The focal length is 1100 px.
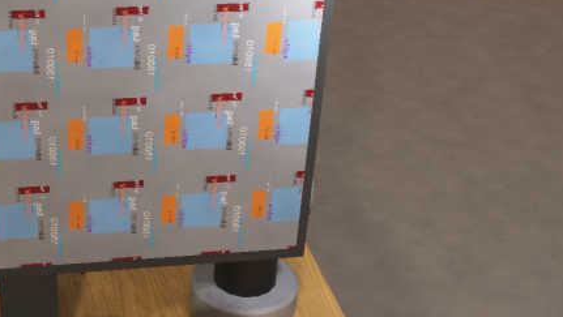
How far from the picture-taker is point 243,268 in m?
1.153

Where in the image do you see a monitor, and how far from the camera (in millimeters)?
(4, 133), 917 millimeters

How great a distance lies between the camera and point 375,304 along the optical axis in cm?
236.2

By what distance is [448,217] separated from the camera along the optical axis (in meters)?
2.677

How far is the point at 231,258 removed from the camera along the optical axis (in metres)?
1.047

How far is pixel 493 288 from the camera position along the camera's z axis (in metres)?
2.449

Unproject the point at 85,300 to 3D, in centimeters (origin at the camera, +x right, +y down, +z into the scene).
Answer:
(-21.4, 15.6, 119.7)

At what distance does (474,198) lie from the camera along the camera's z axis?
2.758m

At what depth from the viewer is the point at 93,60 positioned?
90.3 centimetres

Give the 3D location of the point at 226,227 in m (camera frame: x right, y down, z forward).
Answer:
(-0.051, 0.064, 1.026)

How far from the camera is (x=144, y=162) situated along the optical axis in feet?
3.170
